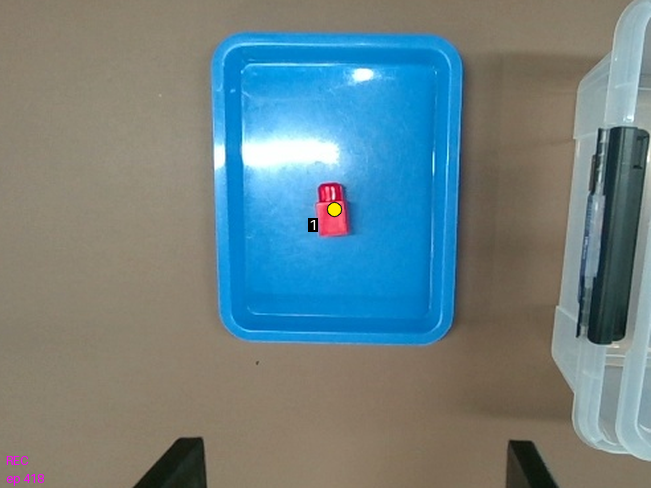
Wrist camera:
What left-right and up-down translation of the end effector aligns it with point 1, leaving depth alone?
Move 0.049 metres left and 0.100 metres up.
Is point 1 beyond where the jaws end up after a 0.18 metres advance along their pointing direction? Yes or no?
Yes
